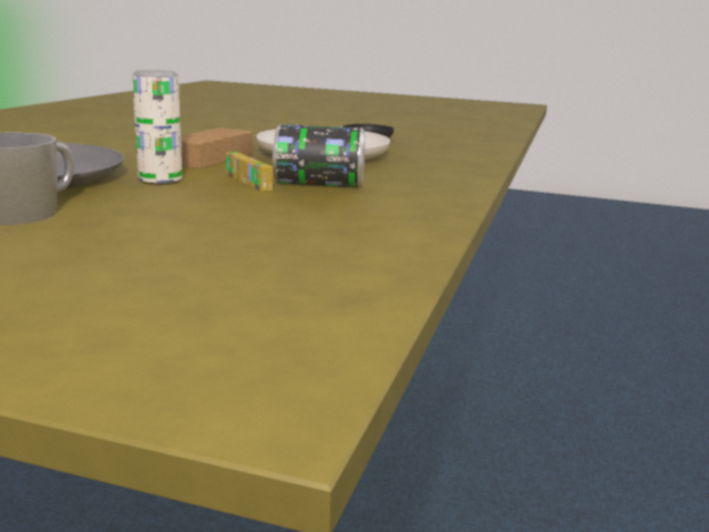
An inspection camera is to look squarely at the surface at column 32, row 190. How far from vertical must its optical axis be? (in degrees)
85 deg
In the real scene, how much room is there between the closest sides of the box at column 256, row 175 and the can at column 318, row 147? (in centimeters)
0.7 centimetres
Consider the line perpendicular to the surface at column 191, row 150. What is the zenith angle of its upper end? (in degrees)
90 deg
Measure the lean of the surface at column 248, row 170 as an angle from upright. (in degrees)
1 deg
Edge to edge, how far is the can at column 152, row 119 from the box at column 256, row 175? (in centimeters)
6.4 centimetres
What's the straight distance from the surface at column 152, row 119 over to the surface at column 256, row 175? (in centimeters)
13.8 centimetres
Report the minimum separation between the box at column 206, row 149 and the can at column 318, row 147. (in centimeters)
11.6 centimetres
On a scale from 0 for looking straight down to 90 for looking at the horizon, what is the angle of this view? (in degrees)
71 deg
